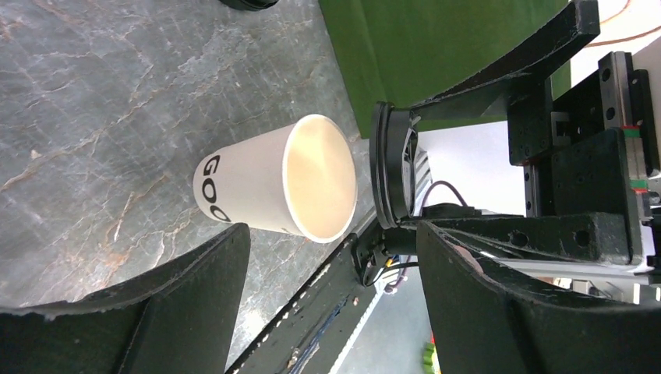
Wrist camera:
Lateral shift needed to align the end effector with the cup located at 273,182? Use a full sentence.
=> Centering the tool tip on the cup located at 273,182 calls for a sideways translation of 35 mm left.
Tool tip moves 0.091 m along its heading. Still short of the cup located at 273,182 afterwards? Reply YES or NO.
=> NO
